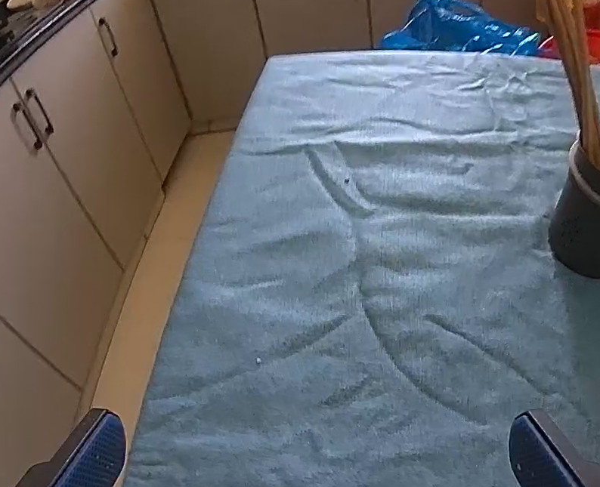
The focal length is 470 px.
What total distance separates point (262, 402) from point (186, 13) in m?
1.52

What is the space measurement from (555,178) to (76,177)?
107.3 centimetres

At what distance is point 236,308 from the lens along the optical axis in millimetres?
340

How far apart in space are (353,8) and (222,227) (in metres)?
1.27

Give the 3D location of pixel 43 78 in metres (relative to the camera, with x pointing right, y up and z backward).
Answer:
(-0.600, 0.396, -0.921)

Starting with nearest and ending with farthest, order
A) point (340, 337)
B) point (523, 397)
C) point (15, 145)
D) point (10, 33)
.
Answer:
1. point (523, 397)
2. point (340, 337)
3. point (15, 145)
4. point (10, 33)

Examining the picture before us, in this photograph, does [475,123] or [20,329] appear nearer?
[475,123]

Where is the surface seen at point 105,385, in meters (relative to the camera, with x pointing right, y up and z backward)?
(-0.524, -0.370, -1.123)

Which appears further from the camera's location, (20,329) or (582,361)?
(20,329)

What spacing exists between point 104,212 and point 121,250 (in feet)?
0.46

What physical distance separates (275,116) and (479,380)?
0.36m

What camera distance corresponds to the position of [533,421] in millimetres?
94

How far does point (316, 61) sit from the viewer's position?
0.60 metres

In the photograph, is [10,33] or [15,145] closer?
[15,145]

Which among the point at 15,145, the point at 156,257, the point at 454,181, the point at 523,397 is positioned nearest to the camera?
the point at 523,397

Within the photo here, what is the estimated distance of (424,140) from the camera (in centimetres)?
44.9

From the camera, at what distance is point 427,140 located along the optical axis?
0.45 metres

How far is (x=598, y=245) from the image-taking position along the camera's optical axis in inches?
11.78

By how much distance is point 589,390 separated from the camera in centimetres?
25.5

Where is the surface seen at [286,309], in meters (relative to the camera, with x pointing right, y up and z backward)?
(-0.010, -0.048, -0.334)

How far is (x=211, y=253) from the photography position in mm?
381

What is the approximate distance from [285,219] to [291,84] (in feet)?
0.79

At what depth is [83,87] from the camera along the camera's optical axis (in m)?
1.09
